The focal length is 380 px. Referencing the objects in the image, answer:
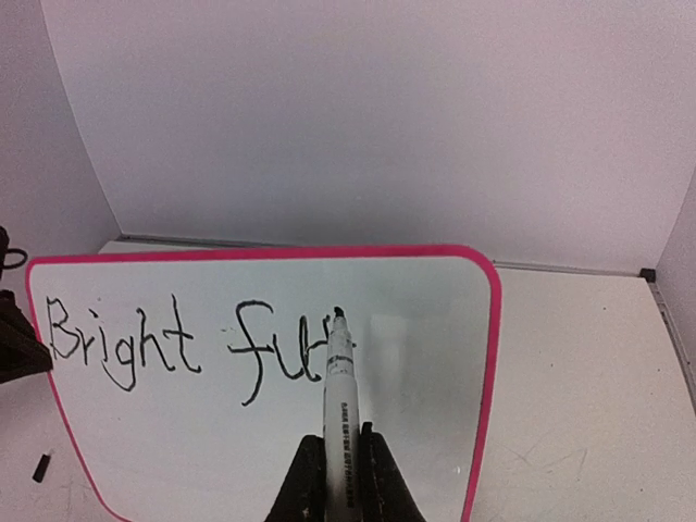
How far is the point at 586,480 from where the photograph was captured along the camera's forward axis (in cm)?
28.0

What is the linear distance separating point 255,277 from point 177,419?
12.4 cm

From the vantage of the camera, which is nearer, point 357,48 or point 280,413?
point 280,413

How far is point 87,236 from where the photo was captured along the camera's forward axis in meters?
0.77

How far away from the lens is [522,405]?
36.6cm

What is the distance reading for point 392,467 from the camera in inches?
2.86

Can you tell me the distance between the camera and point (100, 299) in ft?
0.72

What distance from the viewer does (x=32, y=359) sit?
234 mm

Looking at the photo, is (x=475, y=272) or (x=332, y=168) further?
(x=332, y=168)

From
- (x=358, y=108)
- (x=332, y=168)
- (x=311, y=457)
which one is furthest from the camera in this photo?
(x=332, y=168)

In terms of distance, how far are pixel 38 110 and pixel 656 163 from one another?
1.13m

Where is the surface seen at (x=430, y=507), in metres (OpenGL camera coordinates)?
(0.059, -0.162, -0.208)

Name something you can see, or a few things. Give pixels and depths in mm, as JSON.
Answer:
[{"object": "white marker", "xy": [340, 402], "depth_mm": 96}]

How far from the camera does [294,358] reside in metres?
0.20

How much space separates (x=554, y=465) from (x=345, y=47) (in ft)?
1.83

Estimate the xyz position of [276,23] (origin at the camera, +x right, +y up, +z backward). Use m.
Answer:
(-0.089, 0.333, -0.445)

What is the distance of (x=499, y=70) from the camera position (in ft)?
1.32

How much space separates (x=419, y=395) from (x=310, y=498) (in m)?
0.14
